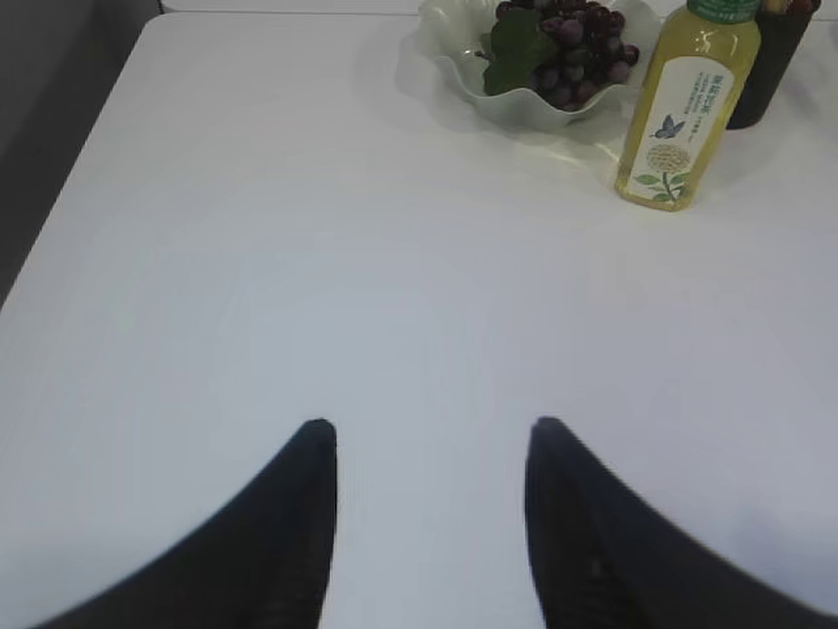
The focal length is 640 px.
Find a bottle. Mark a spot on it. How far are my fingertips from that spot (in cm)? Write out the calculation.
Where the fingertips would meet: pixel (431, 463), depth ≈ 12.0 cm
Bottle: pixel (709, 45), depth ≈ 39.5 cm
Ahead = object depth - fingertip depth = 39.5 - 12.0 = 27.5 cm
Right of the fingertips ≈ 17.4 cm
Down from the fingertips ≈ -18.3 cm
Total distance = √(ahead² + right² + down²) = √(27.5² + 17.4² + (-18.3)²) = 37.3 cm
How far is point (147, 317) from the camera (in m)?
0.425
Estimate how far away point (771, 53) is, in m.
0.500
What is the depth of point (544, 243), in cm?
47.0
